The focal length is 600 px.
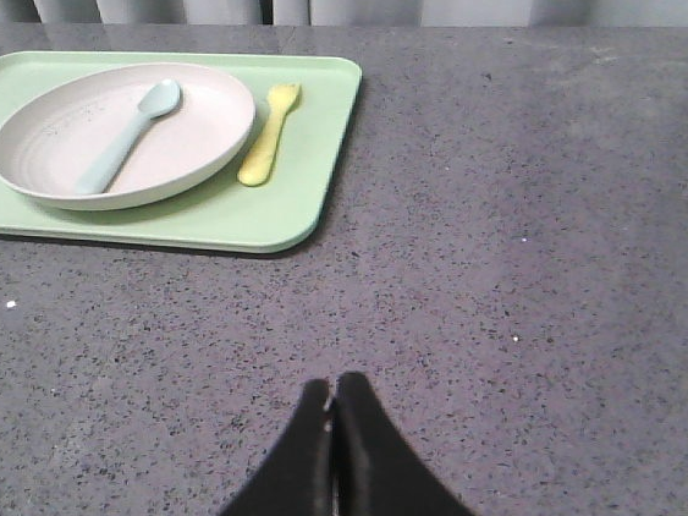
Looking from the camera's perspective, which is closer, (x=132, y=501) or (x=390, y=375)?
(x=132, y=501)

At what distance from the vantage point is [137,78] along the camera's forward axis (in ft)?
1.775

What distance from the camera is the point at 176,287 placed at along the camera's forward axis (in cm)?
36.7

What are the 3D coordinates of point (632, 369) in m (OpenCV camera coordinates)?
(0.145, 0.056, 0.308)

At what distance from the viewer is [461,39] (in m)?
0.606

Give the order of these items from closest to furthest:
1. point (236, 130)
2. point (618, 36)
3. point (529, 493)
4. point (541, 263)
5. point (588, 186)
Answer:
point (529, 493)
point (541, 263)
point (588, 186)
point (236, 130)
point (618, 36)

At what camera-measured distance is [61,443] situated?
292 millimetres

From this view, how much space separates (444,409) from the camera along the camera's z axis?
295 mm

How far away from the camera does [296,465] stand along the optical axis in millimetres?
81

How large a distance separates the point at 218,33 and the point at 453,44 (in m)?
0.252

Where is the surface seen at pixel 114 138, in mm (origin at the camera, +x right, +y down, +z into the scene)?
(-186, -97, 487)

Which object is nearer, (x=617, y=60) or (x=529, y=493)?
(x=529, y=493)

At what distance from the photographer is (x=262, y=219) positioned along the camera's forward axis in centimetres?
40.7

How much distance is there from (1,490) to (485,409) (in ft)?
0.750

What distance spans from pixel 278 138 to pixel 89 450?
0.277 m

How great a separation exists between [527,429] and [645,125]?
0.300 m

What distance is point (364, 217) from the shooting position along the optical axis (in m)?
0.407

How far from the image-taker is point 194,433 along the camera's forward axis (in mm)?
292

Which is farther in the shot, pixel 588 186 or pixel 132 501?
pixel 588 186

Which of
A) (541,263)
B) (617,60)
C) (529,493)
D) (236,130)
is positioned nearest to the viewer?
(529,493)

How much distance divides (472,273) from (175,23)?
49.2 centimetres

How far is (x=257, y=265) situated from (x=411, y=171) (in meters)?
0.141

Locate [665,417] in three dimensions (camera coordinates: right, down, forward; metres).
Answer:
(0.150, 0.075, 0.287)
